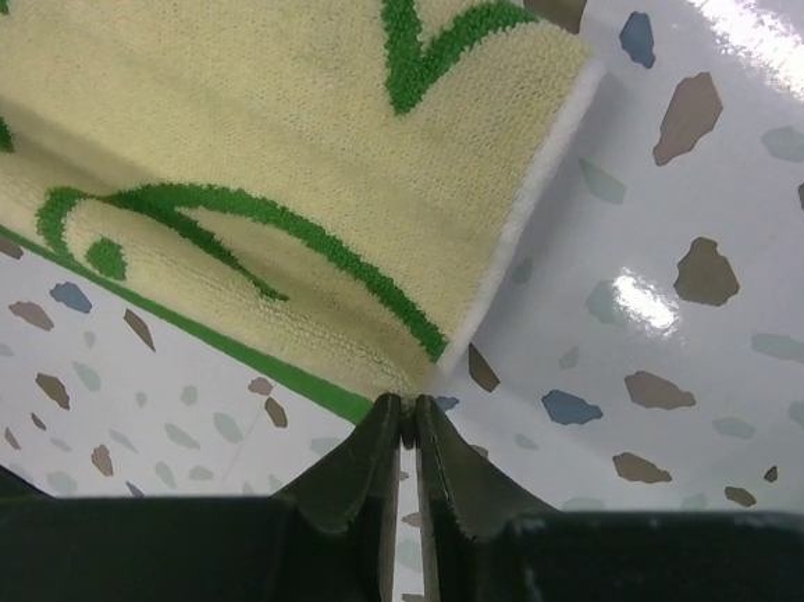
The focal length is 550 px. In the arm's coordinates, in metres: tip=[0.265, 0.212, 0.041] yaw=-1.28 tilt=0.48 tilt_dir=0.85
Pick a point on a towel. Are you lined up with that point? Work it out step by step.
Towel: at (299, 177)
Where the gripper would land: (406, 407)
Error right in the picture ≈ -0.034 m
Error up in the picture ≈ 0.057 m
Picture right, in the arm's axes = (cos(yaw), sin(yaw)) = (cos(-1.28), sin(-1.28)) = (0.287, -0.958)
Picture up, in the arm's axes = (-sin(yaw), cos(yaw)) = (0.958, 0.287)
Move = error right × picture right + error up × picture up = -0.034 × (0.287, -0.958) + 0.057 × (0.958, 0.287) = (0.045, 0.049) m
New position = tip + move = (0.265, 0.212) + (0.045, 0.049) = (0.310, 0.261) m
Length of the move = √(0.045² + 0.049²) = 0.067 m
Lined up (within 0.02 m)? 0.067 ≥ 0.02, so no
